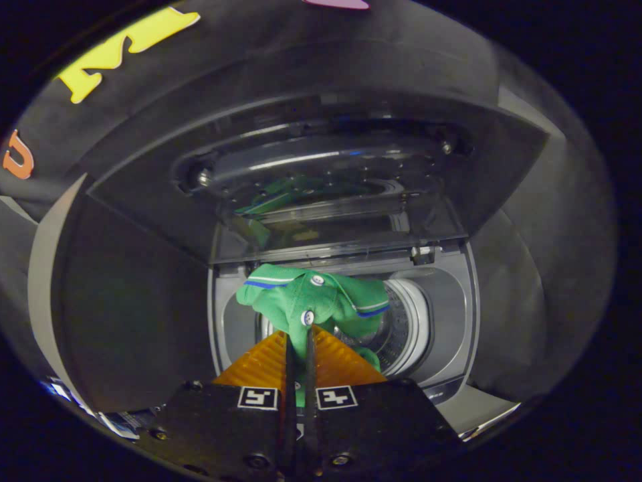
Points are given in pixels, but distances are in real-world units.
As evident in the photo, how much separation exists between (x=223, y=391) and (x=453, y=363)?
294 millimetres

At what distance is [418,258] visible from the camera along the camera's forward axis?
0.253 meters

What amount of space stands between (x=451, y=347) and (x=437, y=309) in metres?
0.071

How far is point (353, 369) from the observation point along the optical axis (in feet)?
0.280

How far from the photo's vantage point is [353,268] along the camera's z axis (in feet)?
0.862

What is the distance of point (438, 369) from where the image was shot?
208mm

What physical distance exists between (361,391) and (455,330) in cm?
24.5

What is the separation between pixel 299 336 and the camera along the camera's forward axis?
0.393 ft

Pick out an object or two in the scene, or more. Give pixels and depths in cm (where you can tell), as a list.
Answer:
- transparent lid (323, 173)
- washing machine (450, 320): 23.5 cm
- green garment (313, 304)

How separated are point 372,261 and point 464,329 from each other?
17.4 cm

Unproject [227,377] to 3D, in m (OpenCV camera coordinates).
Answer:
(-0.040, 0.071, 0.070)

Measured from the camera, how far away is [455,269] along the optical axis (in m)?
0.242

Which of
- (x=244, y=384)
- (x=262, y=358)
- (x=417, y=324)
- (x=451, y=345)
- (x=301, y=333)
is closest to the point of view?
(x=244, y=384)

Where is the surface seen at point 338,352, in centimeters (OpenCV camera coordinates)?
(1.1, 7.0, 10.4)

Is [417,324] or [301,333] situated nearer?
[301,333]

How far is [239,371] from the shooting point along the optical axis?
0.254 ft

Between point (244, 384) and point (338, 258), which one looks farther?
point (338, 258)

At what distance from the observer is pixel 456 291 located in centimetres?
23.8
